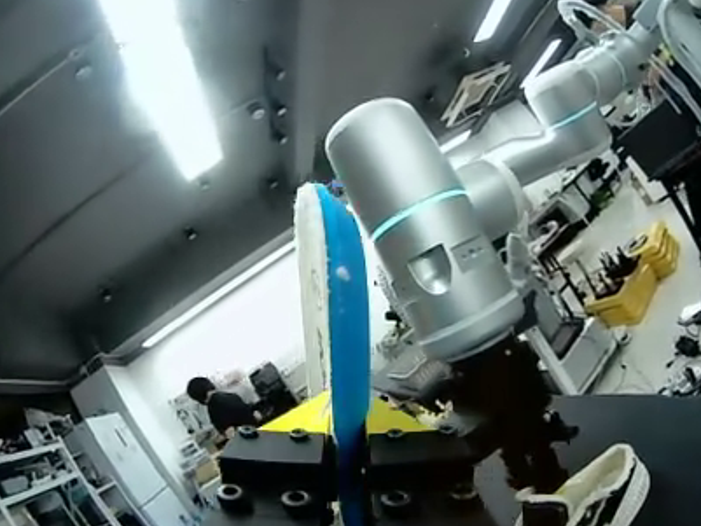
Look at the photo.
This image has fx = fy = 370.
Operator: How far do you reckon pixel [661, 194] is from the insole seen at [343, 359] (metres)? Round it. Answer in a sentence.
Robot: The insole seen at [343, 359] lies at a distance from pixel [661, 194] of about 4.6m.
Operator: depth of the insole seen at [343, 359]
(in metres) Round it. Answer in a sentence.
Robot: Looking through the camera, the insole seen at [343, 359] is about 0.1m away.
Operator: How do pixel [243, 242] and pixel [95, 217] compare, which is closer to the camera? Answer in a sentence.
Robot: Of pixel [243, 242] and pixel [95, 217], the camera is closer to pixel [95, 217].
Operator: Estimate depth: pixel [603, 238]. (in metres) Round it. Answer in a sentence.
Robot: From the look of it, pixel [603, 238] is 3.8m from the camera.
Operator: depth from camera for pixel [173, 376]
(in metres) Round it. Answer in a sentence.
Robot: In camera coordinates, pixel [173, 376] has a depth of 4.5m.
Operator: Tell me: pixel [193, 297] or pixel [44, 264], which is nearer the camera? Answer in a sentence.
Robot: Comparing how far pixel [193, 297] and pixel [44, 264] are from the camera, the nearer is pixel [44, 264].
